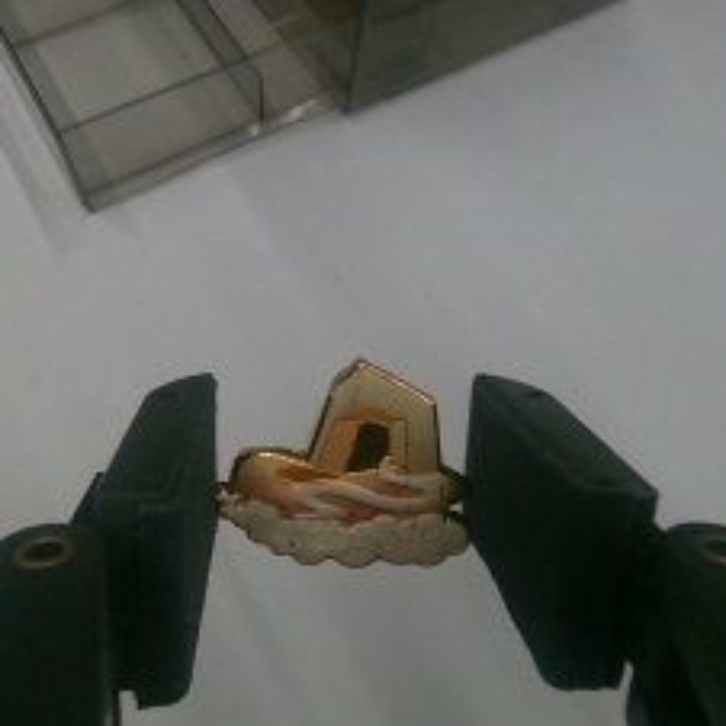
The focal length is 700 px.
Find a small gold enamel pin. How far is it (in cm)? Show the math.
Pixel: (348, 502)
Edges: (285, 554), (438, 431)
Apparent span = sqrt((438 - 285)^2 + (554 - 431)^2) = 196 px
Physical span: about 2.5 cm
Distance = focal length * physical span / apparent span = 700 * 2.5 / 196 = 8.9 cm
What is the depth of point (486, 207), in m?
0.23
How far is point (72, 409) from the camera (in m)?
0.19
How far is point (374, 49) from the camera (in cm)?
21.8
